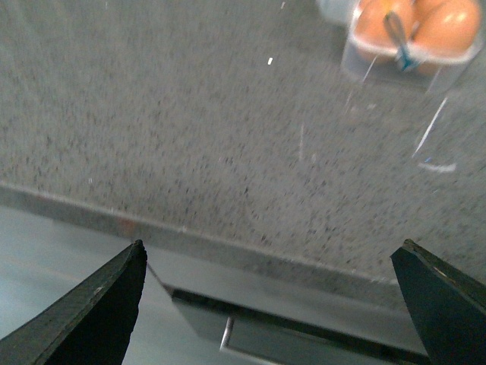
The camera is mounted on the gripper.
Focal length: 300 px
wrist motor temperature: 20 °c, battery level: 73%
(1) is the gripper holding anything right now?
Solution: no, the gripper isn't holding or touching anything.
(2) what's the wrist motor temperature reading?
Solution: the wrist motor temperature is 20 °c.
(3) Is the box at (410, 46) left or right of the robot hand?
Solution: Right for the box at (410, 46).
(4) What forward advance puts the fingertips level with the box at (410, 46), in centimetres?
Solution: Close to 18.1 cm.
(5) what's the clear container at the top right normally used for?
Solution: holding food or small items
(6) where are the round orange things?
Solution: in the clear container on the countertop
